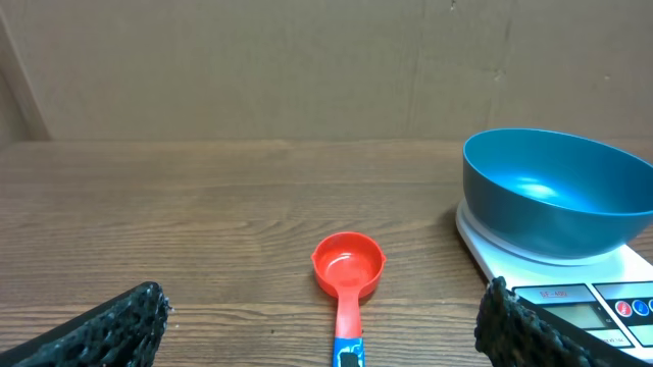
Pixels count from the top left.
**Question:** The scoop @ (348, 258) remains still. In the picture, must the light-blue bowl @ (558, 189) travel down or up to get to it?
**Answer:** down

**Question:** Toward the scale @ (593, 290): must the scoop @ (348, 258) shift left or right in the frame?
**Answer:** right

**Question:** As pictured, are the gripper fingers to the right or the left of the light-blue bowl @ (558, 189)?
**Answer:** left

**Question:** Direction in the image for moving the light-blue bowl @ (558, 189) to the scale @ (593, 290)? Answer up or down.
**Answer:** down

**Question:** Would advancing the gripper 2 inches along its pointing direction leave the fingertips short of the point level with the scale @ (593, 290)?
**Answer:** yep

